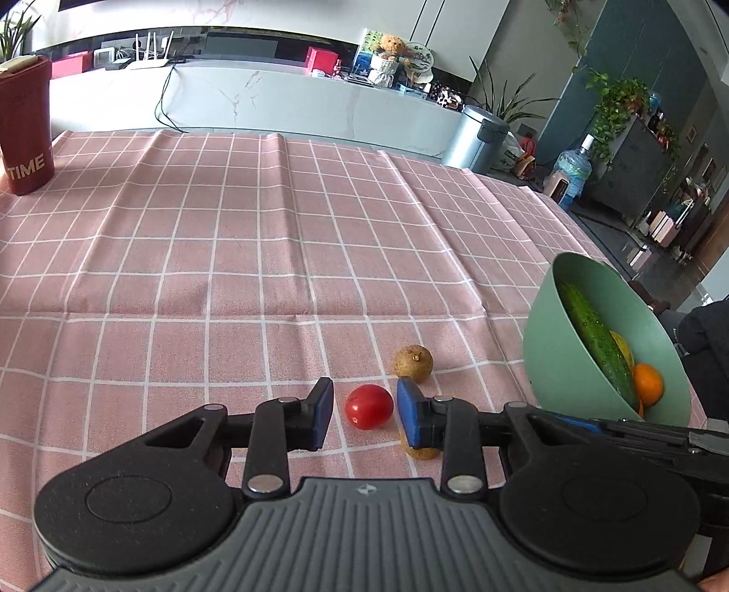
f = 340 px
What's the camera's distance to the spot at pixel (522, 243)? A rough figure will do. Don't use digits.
forty-four centimetres
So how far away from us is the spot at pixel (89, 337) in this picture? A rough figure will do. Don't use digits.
seventeen centimetres
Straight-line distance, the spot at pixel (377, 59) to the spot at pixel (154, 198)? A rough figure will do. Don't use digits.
one hundred sixty-two centimetres
